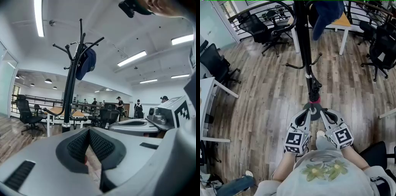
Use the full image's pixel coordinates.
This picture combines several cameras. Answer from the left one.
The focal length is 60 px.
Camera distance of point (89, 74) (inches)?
112.6 in
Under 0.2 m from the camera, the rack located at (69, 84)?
no
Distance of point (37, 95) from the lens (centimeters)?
305.6 cm
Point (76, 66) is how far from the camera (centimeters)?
31.0 cm
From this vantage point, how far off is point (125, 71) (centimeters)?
365.8 cm
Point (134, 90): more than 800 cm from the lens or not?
no
